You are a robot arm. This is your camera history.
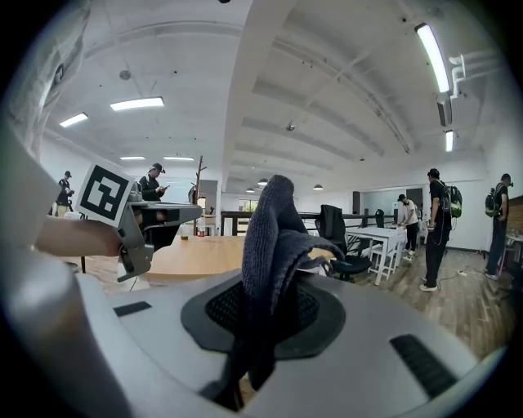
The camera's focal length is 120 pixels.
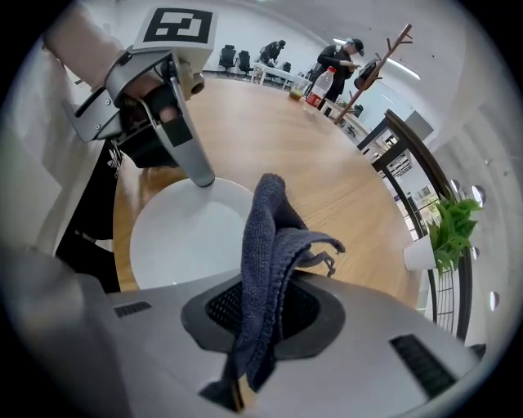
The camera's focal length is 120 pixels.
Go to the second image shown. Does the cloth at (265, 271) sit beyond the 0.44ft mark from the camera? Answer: no
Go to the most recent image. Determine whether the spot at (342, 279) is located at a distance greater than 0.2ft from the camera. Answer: yes
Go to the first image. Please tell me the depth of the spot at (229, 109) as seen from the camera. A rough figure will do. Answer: 4ft
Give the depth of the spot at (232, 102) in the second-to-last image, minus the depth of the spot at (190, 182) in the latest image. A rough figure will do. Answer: 3ft
